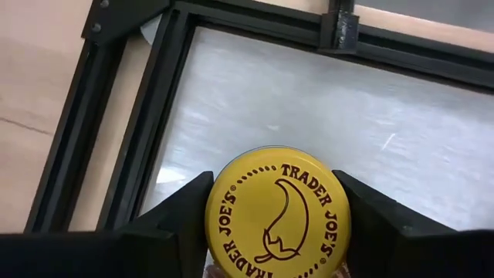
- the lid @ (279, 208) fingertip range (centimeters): 3
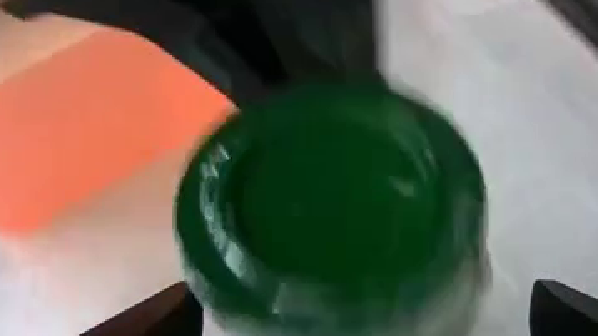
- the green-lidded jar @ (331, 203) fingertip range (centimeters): 4
